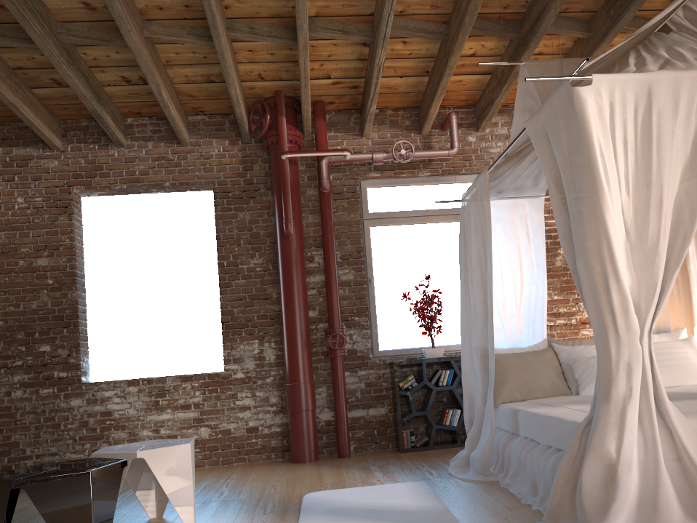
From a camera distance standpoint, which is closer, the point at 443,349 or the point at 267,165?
the point at 443,349

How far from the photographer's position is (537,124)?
11.1ft

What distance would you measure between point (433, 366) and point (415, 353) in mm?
229

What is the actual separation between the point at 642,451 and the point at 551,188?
138 centimetres

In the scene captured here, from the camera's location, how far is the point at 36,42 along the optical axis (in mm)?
4608

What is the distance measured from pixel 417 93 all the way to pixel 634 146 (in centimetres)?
358

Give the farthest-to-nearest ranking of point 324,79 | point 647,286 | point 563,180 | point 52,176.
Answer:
point 52,176 > point 324,79 > point 563,180 > point 647,286

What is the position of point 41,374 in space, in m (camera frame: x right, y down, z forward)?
(-2.82, 1.05, 6.02)

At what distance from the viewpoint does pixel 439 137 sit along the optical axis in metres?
6.57

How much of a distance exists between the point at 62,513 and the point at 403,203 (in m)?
4.46

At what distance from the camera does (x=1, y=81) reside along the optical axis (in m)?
5.23

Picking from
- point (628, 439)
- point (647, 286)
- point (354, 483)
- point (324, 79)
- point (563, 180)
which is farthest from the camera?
point (324, 79)

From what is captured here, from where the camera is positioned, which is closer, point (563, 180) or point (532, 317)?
point (563, 180)

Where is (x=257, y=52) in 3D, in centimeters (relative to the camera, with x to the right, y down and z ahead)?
(-73, -168, 542)

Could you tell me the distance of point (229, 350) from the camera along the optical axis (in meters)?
6.13

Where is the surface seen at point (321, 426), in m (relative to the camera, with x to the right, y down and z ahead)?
(-0.26, 1.58, 6.05)

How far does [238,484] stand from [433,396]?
1.95 metres

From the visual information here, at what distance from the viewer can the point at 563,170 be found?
10.2 feet

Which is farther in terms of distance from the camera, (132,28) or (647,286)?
(132,28)

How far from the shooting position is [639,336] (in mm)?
2826

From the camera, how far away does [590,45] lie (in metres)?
5.25

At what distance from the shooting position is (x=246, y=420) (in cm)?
604

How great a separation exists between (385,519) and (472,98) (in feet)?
14.6
